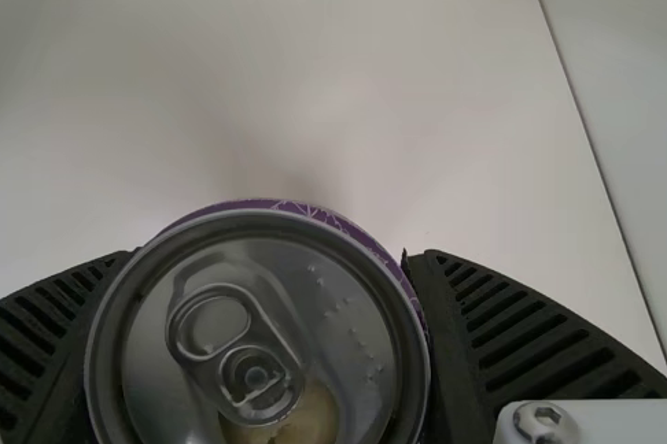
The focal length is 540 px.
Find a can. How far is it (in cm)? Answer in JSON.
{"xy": [257, 361], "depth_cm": 8.3}
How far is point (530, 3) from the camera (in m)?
0.261
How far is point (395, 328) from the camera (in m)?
0.086
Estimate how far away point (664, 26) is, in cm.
20.7
